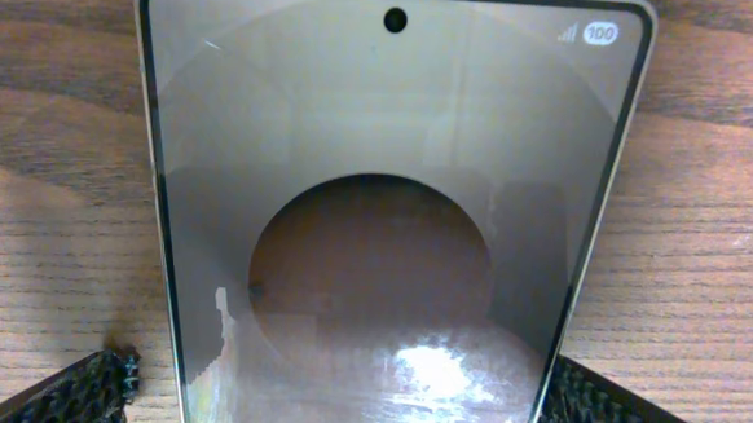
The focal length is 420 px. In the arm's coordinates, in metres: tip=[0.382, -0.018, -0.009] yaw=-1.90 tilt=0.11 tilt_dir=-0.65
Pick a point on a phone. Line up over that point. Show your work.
Phone: pixel (392, 150)
Where the gripper would land: (337, 378)
Error right in the image ≈ 0.008 m
Error up in the image ≈ 0.053 m
Image right, in the arm's axes = (cos(yaw), sin(yaw)) = (cos(-1.90), sin(-1.90)) = (-0.323, -0.946)
Image up, in the arm's axes = (-sin(yaw), cos(yaw)) = (0.946, -0.323)
Move = error right × image right + error up × image up = 0.008 × (-0.323, -0.946) + 0.053 × (0.946, -0.323) = (0.048, -0.025) m
New position = tip + move = (0.382, -0.018) + (0.048, -0.025) = (0.430, -0.043) m
Distance to move = √(0.048² + (-0.025)²) = 0.054 m
Lined up before the move (within 0.02 m)? 0.054 ≥ 0.02, so no
